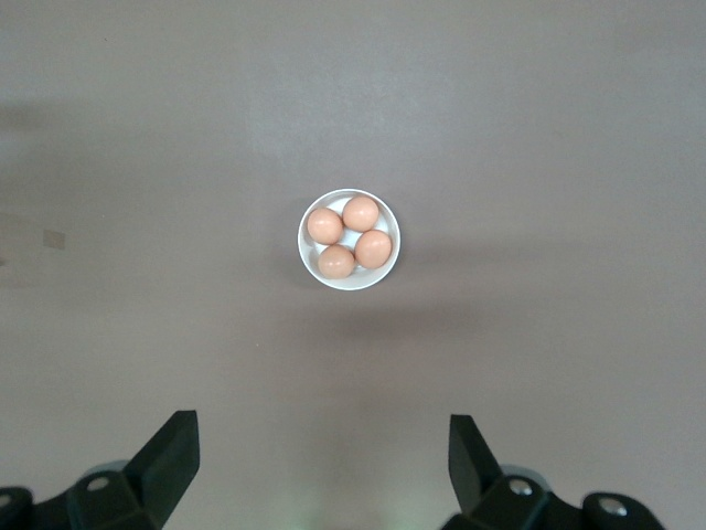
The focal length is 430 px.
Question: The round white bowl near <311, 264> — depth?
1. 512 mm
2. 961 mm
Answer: 1. 512 mm

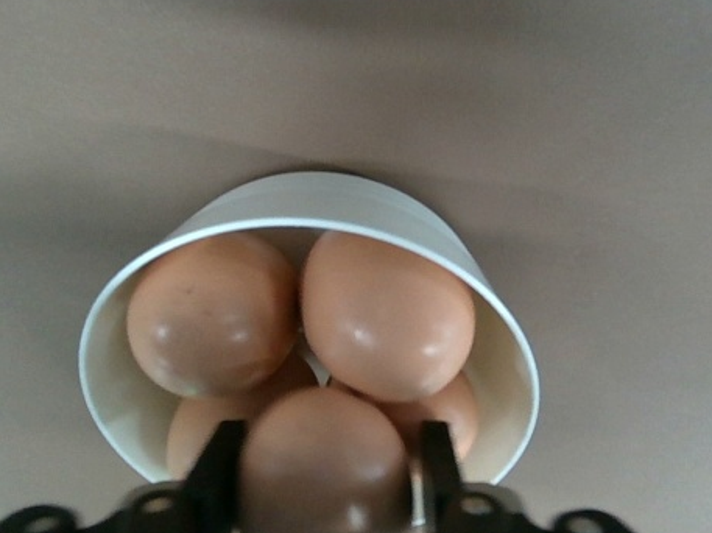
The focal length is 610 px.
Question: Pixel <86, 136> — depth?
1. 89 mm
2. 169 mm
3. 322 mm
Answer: 2. 169 mm

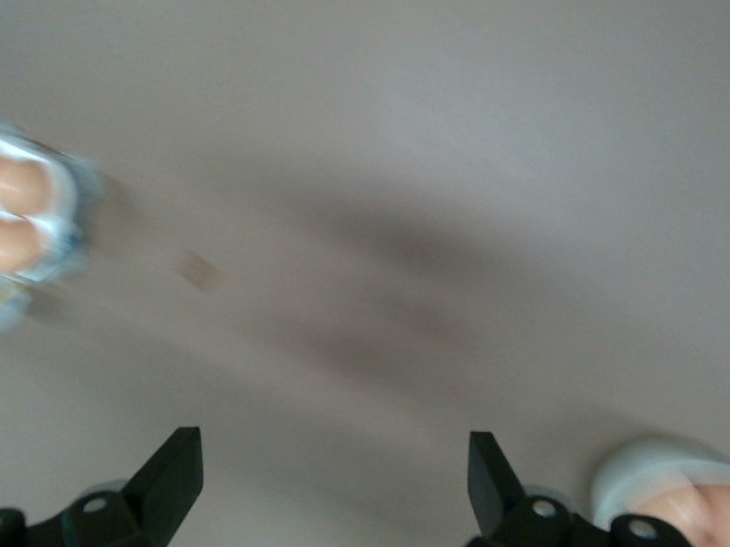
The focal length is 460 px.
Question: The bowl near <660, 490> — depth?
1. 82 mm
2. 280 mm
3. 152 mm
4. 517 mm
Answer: 2. 280 mm

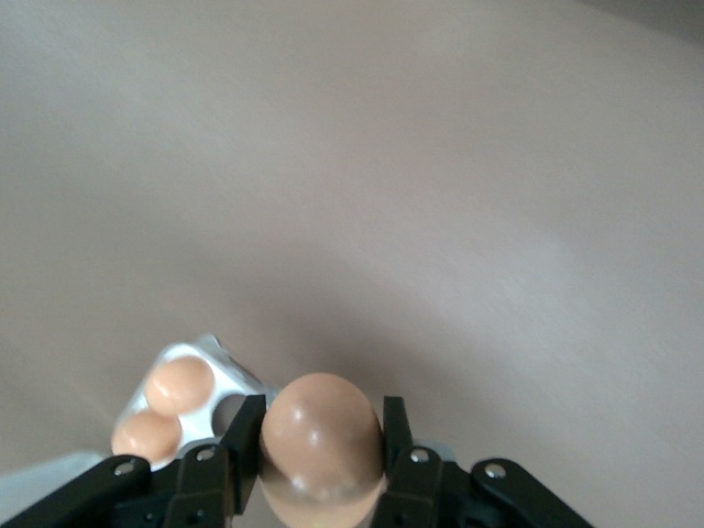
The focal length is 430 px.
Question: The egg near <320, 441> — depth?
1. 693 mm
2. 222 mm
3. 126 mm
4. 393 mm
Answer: 3. 126 mm

